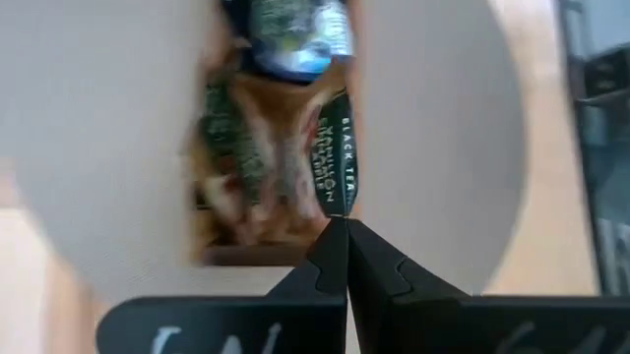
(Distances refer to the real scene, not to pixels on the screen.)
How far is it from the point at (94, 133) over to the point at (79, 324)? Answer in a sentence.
The distance separating the point at (94, 133) and the point at (79, 324) is roughly 9.4 centimetres.
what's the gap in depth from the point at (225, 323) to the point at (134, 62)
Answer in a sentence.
The point at (134, 62) sits deeper in the scene than the point at (225, 323), by 14.1 centimetres.
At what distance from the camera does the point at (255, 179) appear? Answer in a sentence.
The z-distance from the camera to the point at (255, 179) is 13.6 centimetres.
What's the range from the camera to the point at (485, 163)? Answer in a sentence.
The point at (485, 163) is at a depth of 27.2 centimetres.
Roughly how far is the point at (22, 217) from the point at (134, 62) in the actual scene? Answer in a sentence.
The segment joining the point at (22, 217) and the point at (134, 62) has a length of 9.5 centimetres.
